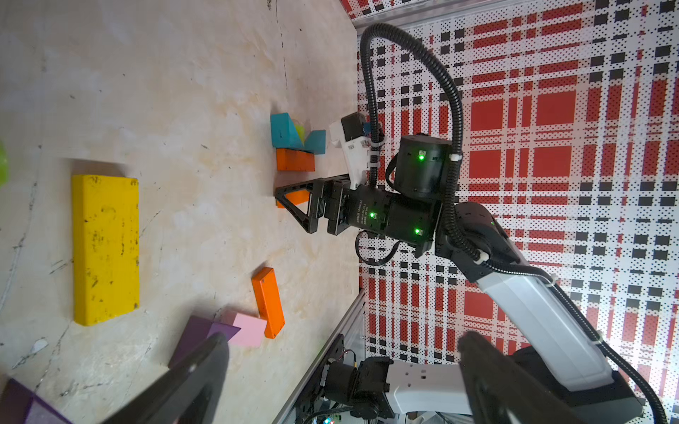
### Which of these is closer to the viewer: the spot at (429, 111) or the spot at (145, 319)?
spot at (145, 319)

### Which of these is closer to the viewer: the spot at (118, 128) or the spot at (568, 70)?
spot at (118, 128)

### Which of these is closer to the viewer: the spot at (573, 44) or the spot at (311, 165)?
spot at (311, 165)

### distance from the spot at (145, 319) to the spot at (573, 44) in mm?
856

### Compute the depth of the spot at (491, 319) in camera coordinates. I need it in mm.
638

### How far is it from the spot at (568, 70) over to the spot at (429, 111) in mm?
294

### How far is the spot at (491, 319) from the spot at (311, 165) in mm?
616

